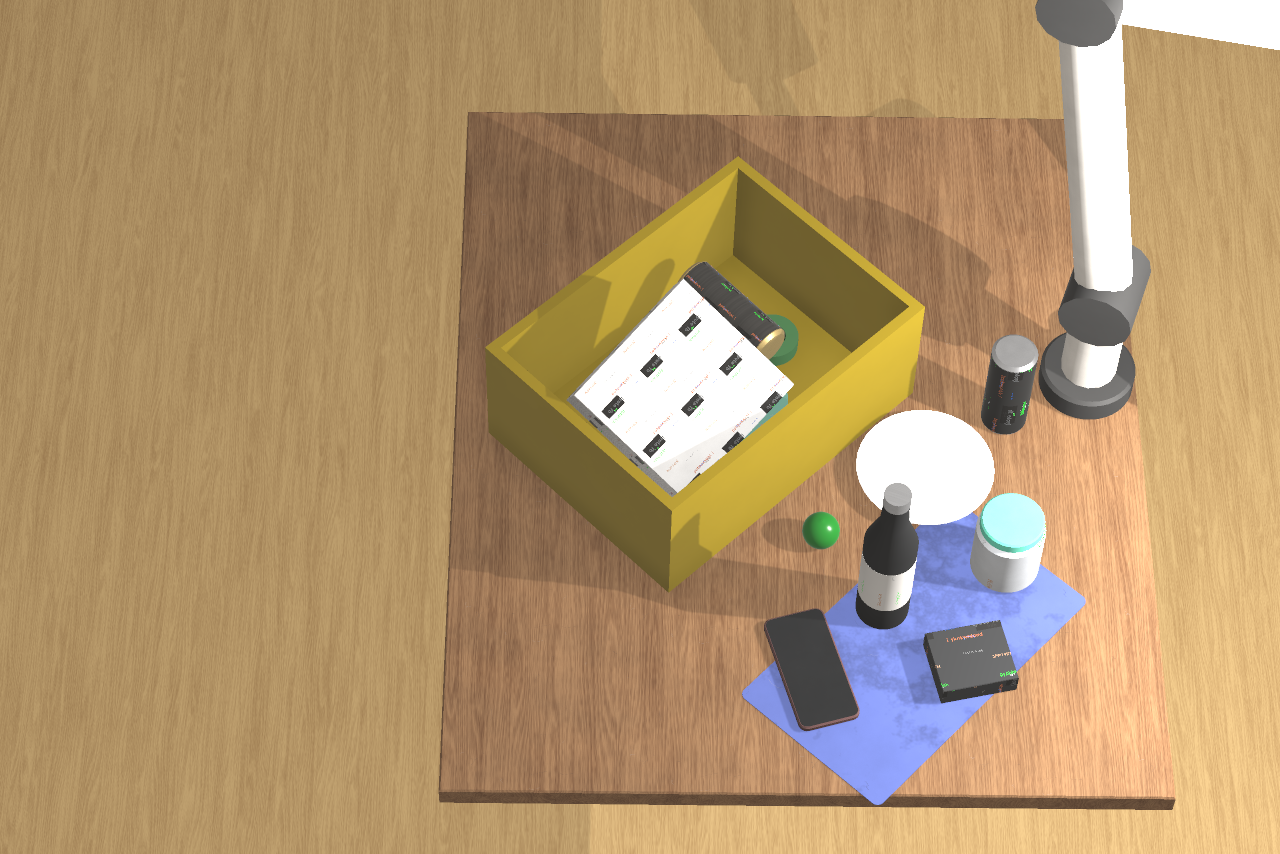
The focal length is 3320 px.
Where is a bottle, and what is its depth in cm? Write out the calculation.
Position in the image: (888, 562)
Edges: (862, 552), (915, 560)
Apparent size = sqrt((915 - 862)**2 + (560 - 552)**2) = 54 px
Actual size ~ 5.8 cm
Distance from the camera = focal length * actual size / apparent size = 3320 * 5.8 / 54 = 356.6 cm
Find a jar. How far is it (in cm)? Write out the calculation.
Position in the image: (1008, 543)
Edges: (998, 591), (1018, 494)
Apparent size = sqrt((1018 - 998)**2 + (591 - 494)**2) = 99 px
Actual size ~ 11.4 cm
Distance from the camera = focal length * actual size / apparent size = 3320 * 11.4 / 99 = 382.3 cm
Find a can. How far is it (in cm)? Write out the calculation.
Position in the image: (735, 308)
Edges: (688, 268), (779, 347)
Apparent size = sqrt((779 - 688)**2 + (347 - 268)**2) = 121 px
Actual size ~ 14.2 cm
Distance from the camera = focal length * actual size / apparent size = 3320 * 14.2 / 121 = 389.6 cm
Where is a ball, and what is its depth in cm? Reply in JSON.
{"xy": [820, 530], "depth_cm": 374.5}
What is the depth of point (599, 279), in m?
3.791
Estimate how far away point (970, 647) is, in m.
3.675
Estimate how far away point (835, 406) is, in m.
3.753
